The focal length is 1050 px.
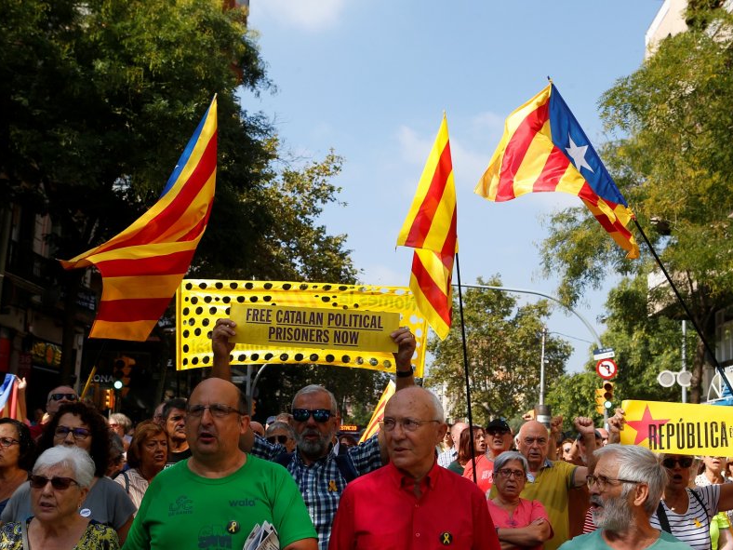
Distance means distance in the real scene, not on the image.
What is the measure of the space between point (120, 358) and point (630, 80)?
12532mm

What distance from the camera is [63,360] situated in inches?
921

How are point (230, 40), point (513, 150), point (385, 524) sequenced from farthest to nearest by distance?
point (230, 40) → point (513, 150) → point (385, 524)

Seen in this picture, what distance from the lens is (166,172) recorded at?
20063 millimetres

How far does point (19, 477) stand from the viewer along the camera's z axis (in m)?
6.41

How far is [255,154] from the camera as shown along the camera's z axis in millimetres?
25249

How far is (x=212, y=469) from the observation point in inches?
174

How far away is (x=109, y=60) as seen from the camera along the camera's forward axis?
784 inches

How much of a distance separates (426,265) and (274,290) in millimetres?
1370

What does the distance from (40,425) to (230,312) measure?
3552 mm

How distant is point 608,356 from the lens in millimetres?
22140

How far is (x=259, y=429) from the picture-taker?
8006 mm

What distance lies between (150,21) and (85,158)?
10.1 feet

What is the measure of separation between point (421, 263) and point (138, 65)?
45.6 feet

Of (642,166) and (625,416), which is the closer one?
(625,416)

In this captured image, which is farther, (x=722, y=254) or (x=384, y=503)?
(x=722, y=254)

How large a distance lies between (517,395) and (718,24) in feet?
161

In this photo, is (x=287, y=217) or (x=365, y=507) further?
(x=287, y=217)

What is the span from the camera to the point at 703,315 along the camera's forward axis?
31016 millimetres

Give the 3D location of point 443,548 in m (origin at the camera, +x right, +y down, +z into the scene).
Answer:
(0.31, 1.12, 4.29)

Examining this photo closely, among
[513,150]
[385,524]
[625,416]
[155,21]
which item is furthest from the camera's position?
[155,21]

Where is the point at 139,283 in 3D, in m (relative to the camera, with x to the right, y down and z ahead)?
(-1.67, 0.06, 7.76)

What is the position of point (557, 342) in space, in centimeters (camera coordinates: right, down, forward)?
(1254, 439, 6875)
